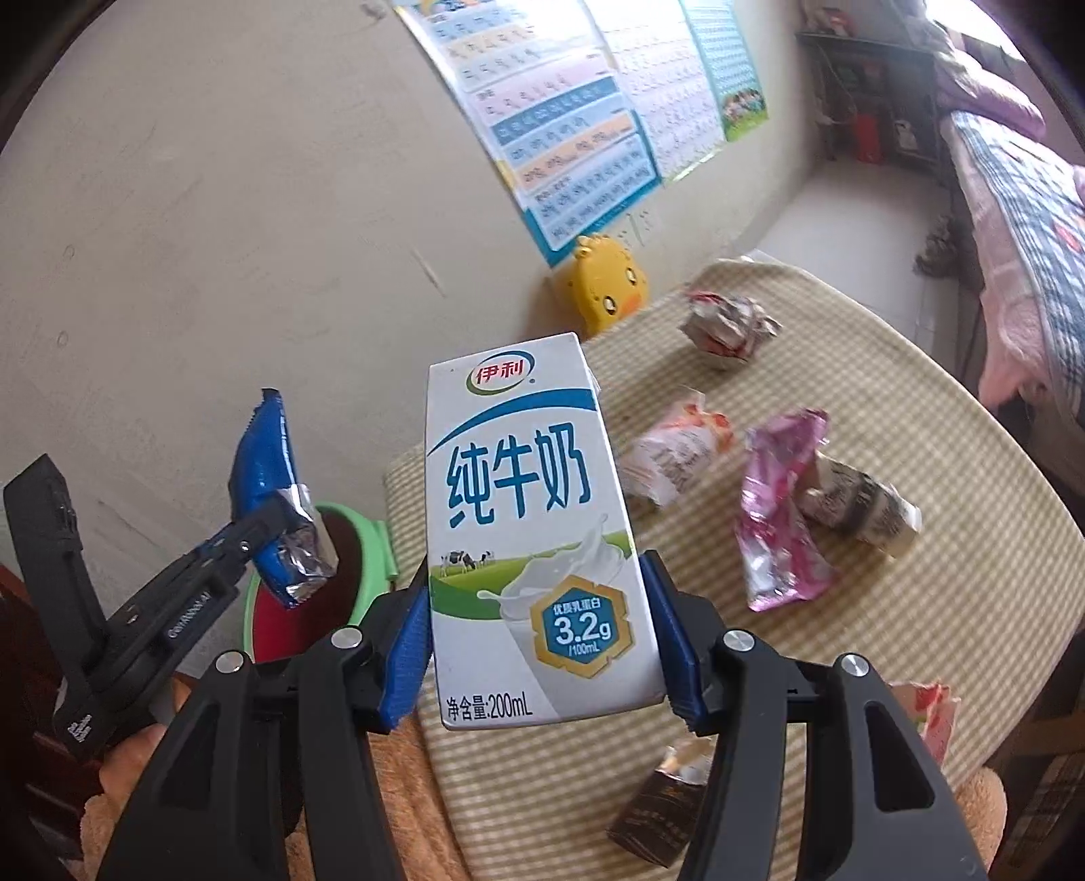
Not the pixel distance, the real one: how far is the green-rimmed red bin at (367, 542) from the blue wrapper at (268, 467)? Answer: 0.205 metres.
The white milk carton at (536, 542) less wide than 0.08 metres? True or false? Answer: True.
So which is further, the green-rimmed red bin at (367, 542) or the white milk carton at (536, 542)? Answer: The green-rimmed red bin.
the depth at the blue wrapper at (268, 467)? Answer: 0.192 metres.
